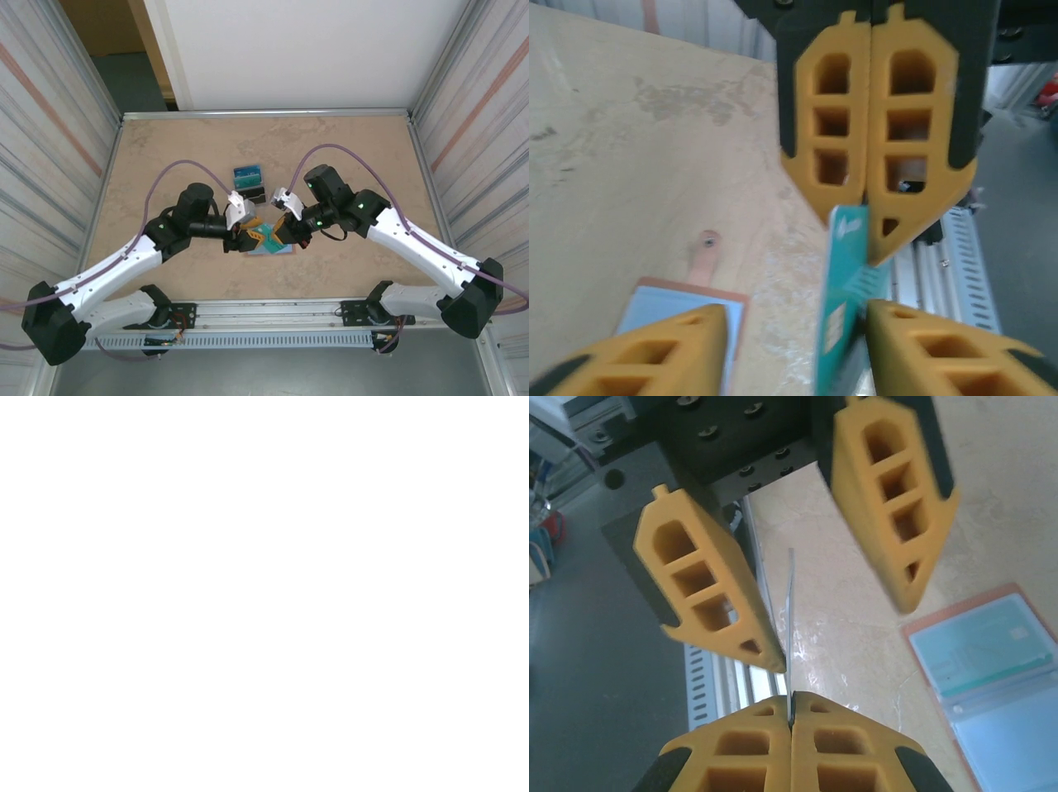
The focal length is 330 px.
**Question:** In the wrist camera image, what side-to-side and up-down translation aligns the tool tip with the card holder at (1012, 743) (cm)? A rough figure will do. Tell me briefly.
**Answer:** Move 16 cm to the right and 13 cm down.

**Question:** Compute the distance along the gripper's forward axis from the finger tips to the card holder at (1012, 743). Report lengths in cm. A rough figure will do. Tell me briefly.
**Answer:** It's 9 cm.

